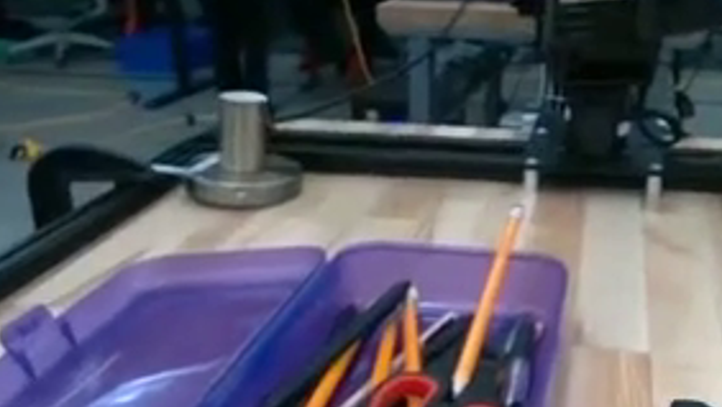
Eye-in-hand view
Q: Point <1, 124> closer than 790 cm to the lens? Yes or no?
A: yes
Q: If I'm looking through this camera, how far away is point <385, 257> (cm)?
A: About 49.6 cm from the camera.
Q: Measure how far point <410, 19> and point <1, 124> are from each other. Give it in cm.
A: It's about 287.4 cm.
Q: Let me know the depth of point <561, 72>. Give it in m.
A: Close to 0.702 m.
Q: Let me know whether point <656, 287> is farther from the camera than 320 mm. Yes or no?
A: yes
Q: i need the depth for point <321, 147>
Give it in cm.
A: Approximately 81.1 cm.
